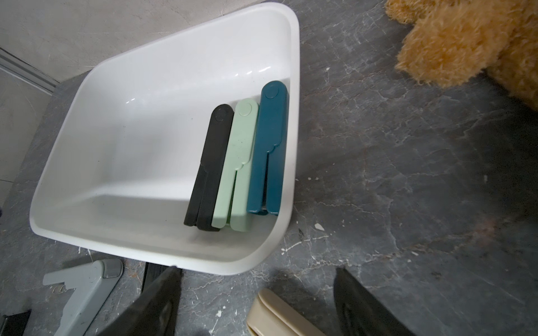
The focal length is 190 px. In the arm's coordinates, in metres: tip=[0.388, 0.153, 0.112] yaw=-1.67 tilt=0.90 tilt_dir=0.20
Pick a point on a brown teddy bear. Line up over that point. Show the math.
Brown teddy bear: at (466, 36)
Going straight down, the gripper lands at: (296, 263)
Error right in the picture ≈ 0.134 m
Error up in the picture ≈ 0.133 m
Picture right, in the arm's axes = (cos(yaw), sin(yaw)) = (cos(-1.67), sin(-1.67)) = (-0.099, -0.995)
Picture up, in the arm's axes = (-sin(yaw), cos(yaw)) = (0.995, -0.099)
Move = error right × picture right + error up × picture up = 0.134 × (-0.099, -0.995) + 0.133 × (0.995, -0.099) = (0.119, -0.146) m
Goal = tip + move = (0.388, 0.153) + (0.119, -0.146) = (0.507, 0.007) m
Length of the move = √(0.119² + (-0.146)²) = 0.188 m
Already lined up (within 0.02 m)? 0.188 ≥ 0.02, so no
